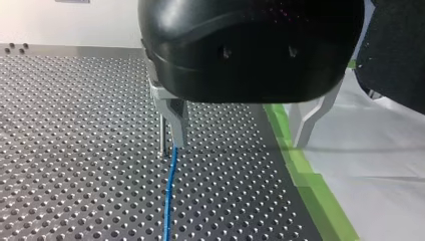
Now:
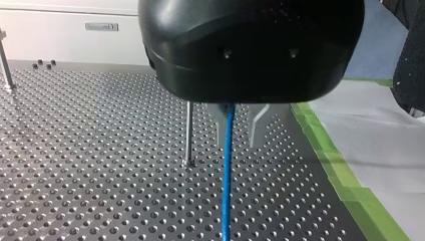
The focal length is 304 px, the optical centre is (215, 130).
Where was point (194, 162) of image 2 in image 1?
[169, 153]
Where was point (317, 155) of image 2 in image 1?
[278, 142]
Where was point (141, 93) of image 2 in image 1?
[117, 80]
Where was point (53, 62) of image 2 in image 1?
[25, 46]
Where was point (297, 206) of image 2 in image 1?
[257, 192]
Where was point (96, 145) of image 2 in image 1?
[77, 138]
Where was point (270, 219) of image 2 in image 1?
[234, 205]
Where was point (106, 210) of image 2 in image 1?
[91, 202]
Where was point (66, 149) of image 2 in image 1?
[48, 143]
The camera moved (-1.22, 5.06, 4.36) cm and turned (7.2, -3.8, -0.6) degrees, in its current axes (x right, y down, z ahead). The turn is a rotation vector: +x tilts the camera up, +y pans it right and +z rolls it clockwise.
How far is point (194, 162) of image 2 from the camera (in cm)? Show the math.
In image 1: (169, 153)
Lens distortion: small
Corrected for the turn = (169, 153) rotated by (-7.2, 3.8, 0.6) degrees = (188, 191)
Shift in y = 191 - 162 = 29 px
Pixels from centre = 191 - 130 = 61 px
Depth = (focal length × move down - pixels from centre × move ahead) / shift = (304 × 5.06 - 61 × 4.36) / 29 = (1538.24 - 265.96) / 29 = 1272.28 / 29 = 43.9 cm
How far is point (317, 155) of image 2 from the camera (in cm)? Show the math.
In image 1: (278, 142)
Lens distortion: small
Corrected for the turn = (278, 142) rotated by (-7.2, 3.8, 0.6) degrees = (300, 182)
Shift in y = 182 - 155 = 27 px
Pixels from centre = 182 - 130 = 52 px
Depth = (focal length × move down - pixels from centre × move ahead) / shift = (304 × 5.06 - 52 × 4.36) / 27 = (1538.24 - 226.72) / 27 = 1311.52 / 27 = 48.6 cm
